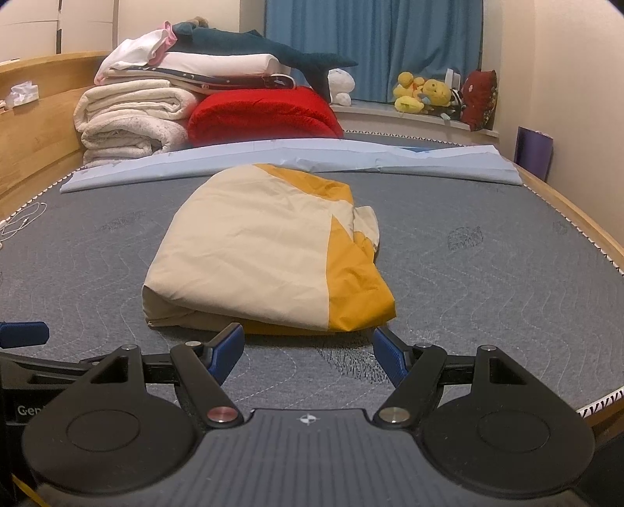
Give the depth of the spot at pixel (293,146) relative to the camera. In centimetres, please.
94.5
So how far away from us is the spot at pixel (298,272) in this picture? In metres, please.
0.368
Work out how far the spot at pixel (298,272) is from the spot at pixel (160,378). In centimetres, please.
29.1
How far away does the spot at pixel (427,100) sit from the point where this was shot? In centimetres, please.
138.9
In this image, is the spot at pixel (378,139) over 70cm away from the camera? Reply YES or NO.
YES.
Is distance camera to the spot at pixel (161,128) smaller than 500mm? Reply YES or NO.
NO.
